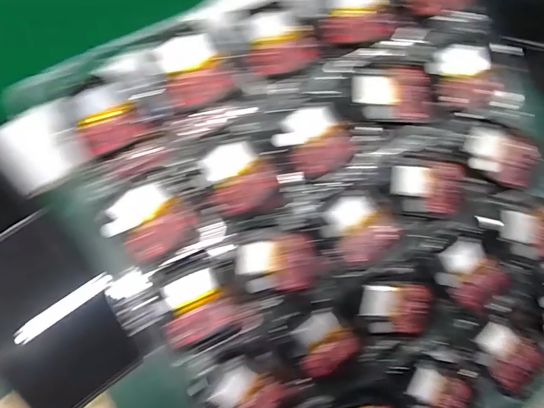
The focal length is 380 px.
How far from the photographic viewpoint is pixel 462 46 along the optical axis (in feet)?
0.735

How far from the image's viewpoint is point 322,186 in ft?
0.705

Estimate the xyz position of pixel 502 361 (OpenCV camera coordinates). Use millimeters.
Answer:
(138, 95, 225)

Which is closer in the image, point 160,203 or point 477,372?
point 160,203

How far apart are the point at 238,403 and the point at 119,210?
0.121 meters

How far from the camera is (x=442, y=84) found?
22.4 cm

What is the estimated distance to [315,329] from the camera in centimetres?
21.0

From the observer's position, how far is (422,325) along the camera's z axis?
0.733ft

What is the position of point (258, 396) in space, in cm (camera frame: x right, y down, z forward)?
(-0.7, 10.6, 20.8)

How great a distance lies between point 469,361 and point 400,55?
0.614 ft

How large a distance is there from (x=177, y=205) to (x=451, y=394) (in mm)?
192

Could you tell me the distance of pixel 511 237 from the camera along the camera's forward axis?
8.85 inches

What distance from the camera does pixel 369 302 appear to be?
0.217 metres

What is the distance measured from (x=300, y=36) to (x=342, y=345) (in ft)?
0.581

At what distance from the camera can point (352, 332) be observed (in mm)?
217

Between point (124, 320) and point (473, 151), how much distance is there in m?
0.219

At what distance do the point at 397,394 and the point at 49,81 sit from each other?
0.256 meters

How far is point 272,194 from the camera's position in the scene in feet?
0.690

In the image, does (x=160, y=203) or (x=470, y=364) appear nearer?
(x=160, y=203)

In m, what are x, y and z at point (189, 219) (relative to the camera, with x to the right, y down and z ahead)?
(-0.045, 0.008, 0.207)
